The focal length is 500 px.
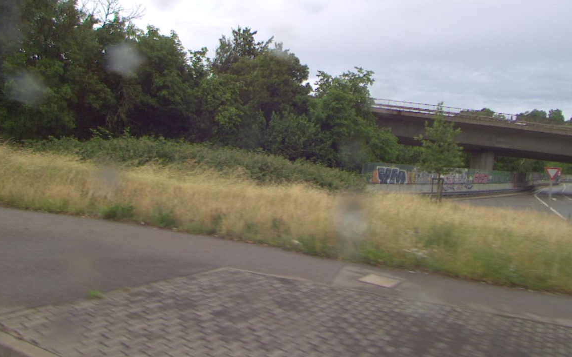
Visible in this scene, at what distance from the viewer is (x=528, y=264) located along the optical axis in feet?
30.1

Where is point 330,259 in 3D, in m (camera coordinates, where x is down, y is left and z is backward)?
(1.42, -0.81, -9.10)

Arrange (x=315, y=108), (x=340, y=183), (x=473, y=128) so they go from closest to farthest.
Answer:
(x=340, y=183)
(x=315, y=108)
(x=473, y=128)

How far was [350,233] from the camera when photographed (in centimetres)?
983

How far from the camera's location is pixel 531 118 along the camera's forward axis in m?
67.7

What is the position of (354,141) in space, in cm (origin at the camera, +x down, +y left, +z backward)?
(-251, -485, -3545)

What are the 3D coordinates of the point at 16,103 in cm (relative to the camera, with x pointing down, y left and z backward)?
(-364, 1358, -2435)

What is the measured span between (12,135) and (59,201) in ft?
53.7

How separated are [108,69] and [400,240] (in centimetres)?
2083

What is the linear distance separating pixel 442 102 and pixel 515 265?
19.5 meters

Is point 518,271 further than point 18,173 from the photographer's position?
No

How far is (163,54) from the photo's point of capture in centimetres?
2737

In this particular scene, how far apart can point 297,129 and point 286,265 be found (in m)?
23.8

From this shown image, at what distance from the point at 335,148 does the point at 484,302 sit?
27735 millimetres

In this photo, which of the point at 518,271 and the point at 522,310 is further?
the point at 518,271

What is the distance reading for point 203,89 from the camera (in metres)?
27.8

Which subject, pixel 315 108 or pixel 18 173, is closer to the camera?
pixel 18 173

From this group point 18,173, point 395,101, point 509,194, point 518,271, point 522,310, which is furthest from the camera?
point 395,101

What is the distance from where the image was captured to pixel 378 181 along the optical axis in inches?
1516

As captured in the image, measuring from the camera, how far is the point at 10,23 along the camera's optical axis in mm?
22775

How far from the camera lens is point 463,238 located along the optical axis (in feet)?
34.1

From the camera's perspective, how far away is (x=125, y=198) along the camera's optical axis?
10.3 m

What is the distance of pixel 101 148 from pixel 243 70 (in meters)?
20.6
